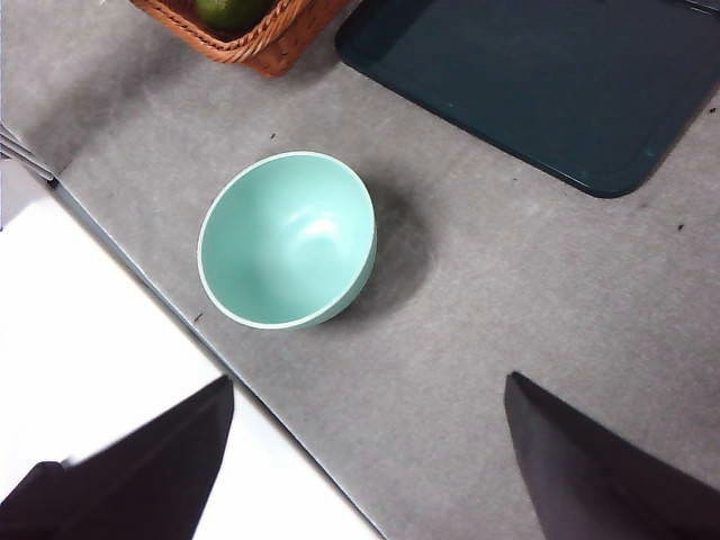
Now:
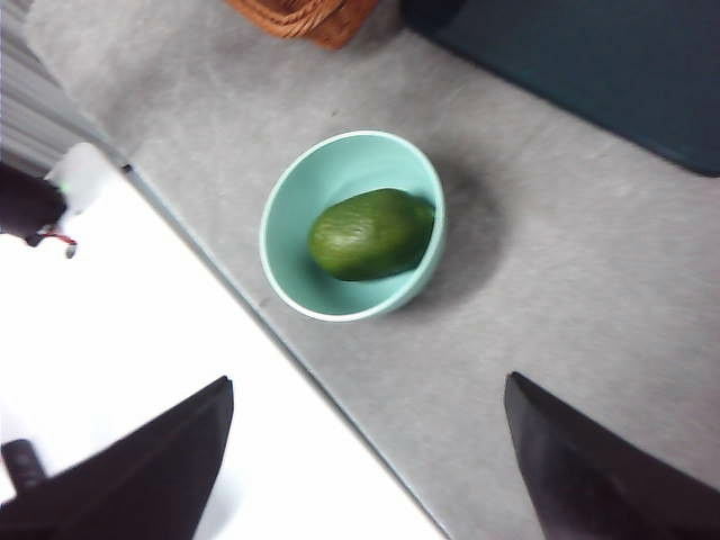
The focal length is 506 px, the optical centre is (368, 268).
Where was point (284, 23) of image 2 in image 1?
[225, 48]
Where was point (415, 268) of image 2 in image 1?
[350, 277]
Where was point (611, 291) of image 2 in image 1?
[524, 298]
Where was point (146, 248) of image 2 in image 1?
[74, 264]
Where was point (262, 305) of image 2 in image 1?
[197, 320]
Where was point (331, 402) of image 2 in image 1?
[266, 412]
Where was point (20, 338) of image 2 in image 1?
out of view
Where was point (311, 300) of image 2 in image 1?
[248, 311]
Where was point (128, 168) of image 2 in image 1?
[55, 183]
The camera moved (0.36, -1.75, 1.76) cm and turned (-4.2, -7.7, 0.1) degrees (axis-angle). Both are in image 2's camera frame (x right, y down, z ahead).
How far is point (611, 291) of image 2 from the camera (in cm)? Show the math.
Match in image 1: (524, 298)
Lens distortion: small
Without the rotation = (524, 298) rotated by (4.2, 7.7, -0.1) degrees = (602, 261)
Disparity in y = 261 - 291 = -30 px
Pixels from centre = 261 - 268 = -7 px
Depth = (focal length * move down - pixels from centre * move ahead) / disparity = (506 * (-1.75) - (-7) * 1.76) / (-30) = (-885.5 - (-12.32)) / (-30) = -873.18 / (-30) = 29.1 cm
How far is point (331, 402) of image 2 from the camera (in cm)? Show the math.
Match in image 1: (266, 412)
Lens distortion: small
Without the rotation = (266, 412) rotated by (4.2, 7.7, -0.1) degrees = (337, 371)
Disparity in y = 371 - 402 = -31 px
Pixels from centre = 371 - 268 = 103 px
Depth = (focal length * move down - pixels from centre * move ahead) / disparity = (506 * (-1.75) - 103 * 1.76) / (-31) = (-885.5 - 181.28) / (-31) = -1066.78 / (-31) = 34.4 cm
